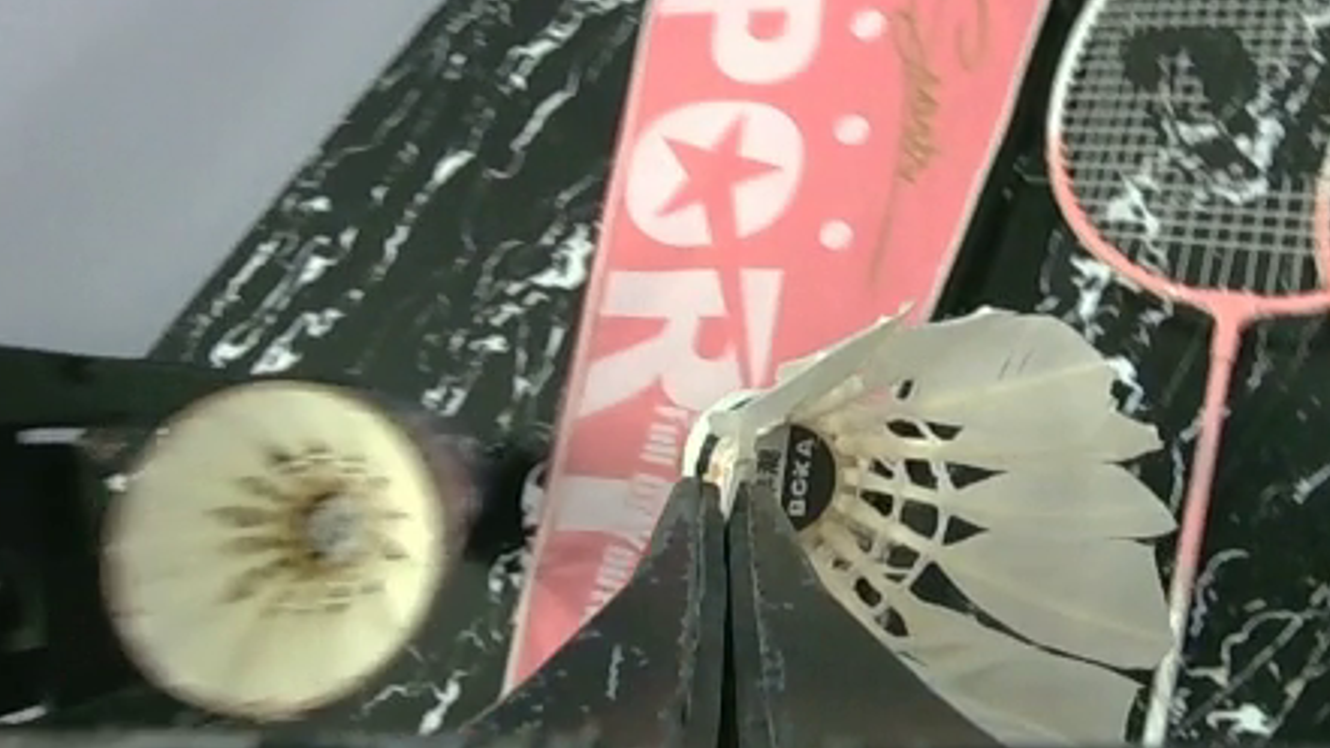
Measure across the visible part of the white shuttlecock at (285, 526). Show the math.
Real size ≈ 6.5 cm
Edge pixels: (197, 703), (352, 393)
Size in pixels = sqrt((352 - 197)^2 + (703 - 393)^2) = 347 px
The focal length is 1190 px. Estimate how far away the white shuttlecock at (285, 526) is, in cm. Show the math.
Depth = focal length * real size / size in pixels = 1190 * 6.5 / 347 = 22.3 cm
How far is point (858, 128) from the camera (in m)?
0.594
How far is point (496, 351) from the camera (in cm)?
63.5
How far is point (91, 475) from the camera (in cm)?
32.5
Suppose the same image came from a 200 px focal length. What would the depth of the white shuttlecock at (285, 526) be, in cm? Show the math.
Depth = focal length * real size / size in pixels = 200 * 6.5 / 347 = 3.7 cm
